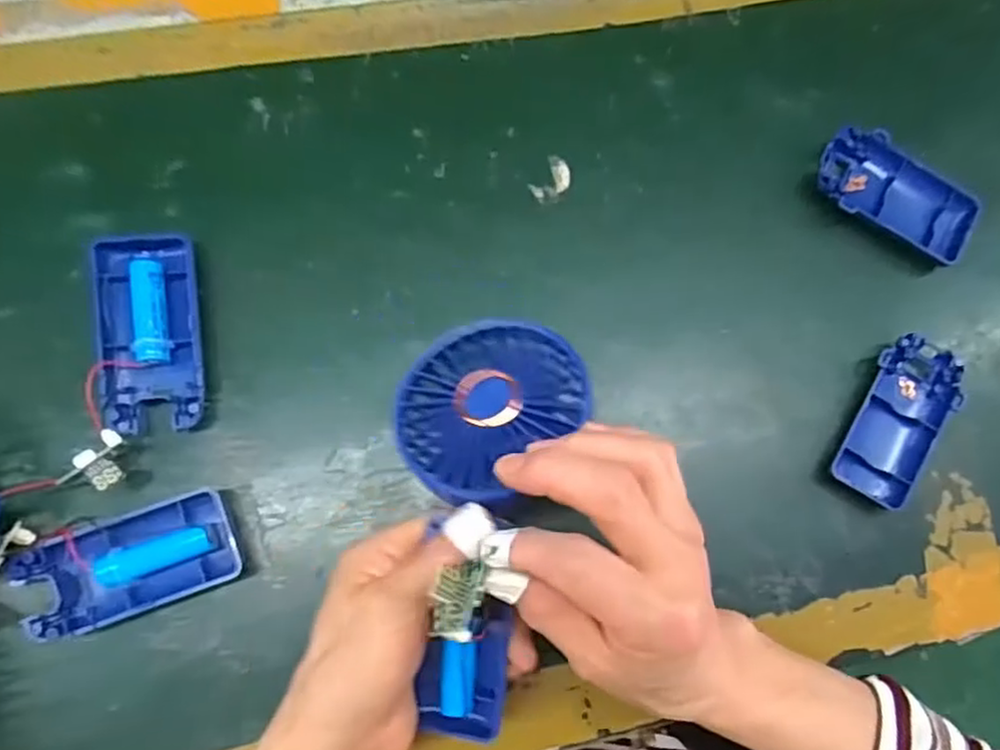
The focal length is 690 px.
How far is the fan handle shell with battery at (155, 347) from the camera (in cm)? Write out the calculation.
Opposite edges: (119, 237), (134, 437)
Physical size ≈ 9.7 cm
Size in pixels = √((134 − 119)² + (437 − 237)²) = 201 px
Distance from the camera = focal length × physical size ÷ size in pixels = 690 × 9.7 ÷ 201 = 33.3 cm
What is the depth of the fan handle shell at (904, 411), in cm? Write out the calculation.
Opposite edges: (933, 344), (859, 495)
Physical size ≈ 9.2 cm
Size in pixels = √((933 − 859)² + (495 − 344)²) = 168 px
Distance from the camera = focal length × physical size ÷ size in pixels = 690 × 9.2 ÷ 168 = 37.8 cm
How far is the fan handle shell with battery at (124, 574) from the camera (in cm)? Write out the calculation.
Opposite edges: (22, 623), (243, 552)
Physical size ≈ 10.9 cm
Size in pixels = √((243 − 22)² + (623 − 552)²) = 232 px
Distance from the camera = focal length × physical size ÷ size in pixels = 690 × 10.9 ÷ 232 = 32.4 cm
